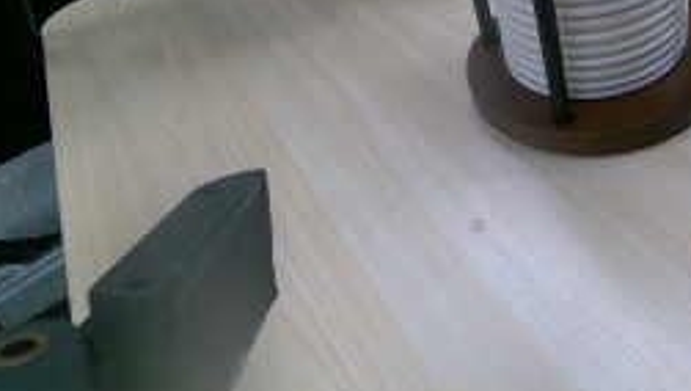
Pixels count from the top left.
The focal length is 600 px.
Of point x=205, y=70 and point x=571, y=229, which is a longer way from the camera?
Looks like point x=205, y=70.
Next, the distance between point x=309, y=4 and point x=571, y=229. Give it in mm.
Around 235 millimetres, point to point.
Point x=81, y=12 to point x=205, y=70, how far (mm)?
roughly 191 millimetres
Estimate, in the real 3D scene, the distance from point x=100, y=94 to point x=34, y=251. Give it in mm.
Looks like 1071 millimetres.
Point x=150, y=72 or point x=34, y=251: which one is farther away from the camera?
Point x=34, y=251, I'd say.
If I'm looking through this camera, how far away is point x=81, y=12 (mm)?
Roughly 488 millimetres.
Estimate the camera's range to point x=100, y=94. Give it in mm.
383 millimetres from the camera.
